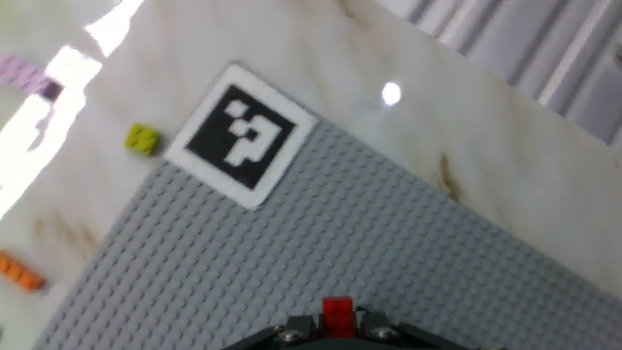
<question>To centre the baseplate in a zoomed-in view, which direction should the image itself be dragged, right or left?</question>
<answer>Right</answer>
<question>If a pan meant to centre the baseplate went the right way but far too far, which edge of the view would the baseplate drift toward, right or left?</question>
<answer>Right</answer>
